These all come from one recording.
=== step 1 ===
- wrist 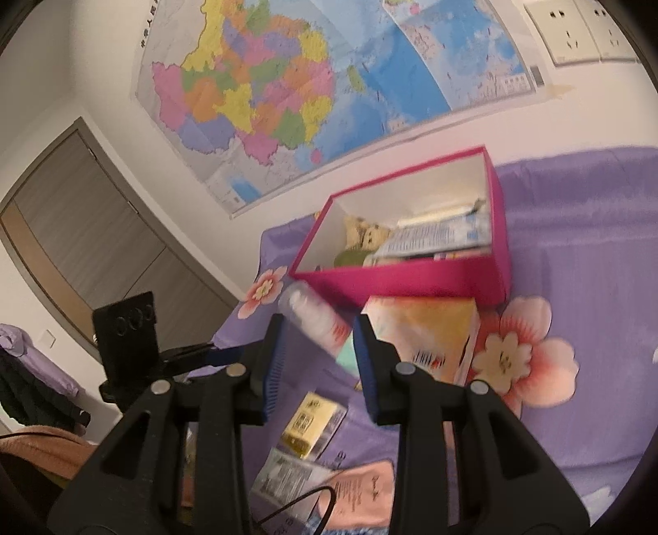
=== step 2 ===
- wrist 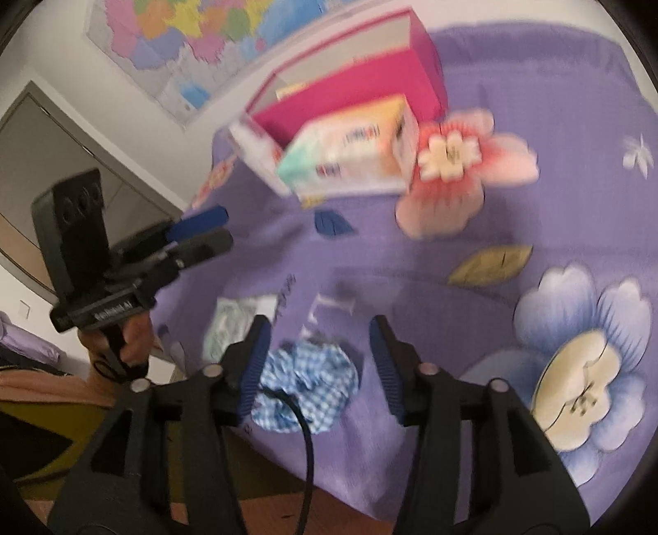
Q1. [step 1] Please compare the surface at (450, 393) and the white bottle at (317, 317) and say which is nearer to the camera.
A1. The surface at (450, 393) is closer to the camera.

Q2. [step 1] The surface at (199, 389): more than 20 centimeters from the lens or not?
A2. No.

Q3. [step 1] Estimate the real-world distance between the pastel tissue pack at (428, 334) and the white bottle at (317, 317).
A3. Roughly 12.6 centimeters.

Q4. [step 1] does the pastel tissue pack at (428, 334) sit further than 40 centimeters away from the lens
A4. No.

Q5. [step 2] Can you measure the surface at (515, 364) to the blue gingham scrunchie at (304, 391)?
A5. Around 13.3 centimeters.

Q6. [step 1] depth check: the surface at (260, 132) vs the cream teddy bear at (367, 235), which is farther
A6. It would be the surface at (260, 132).

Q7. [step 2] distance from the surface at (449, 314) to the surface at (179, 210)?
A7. About 164.1 centimeters apart.

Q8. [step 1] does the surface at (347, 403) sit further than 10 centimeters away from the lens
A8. Yes.

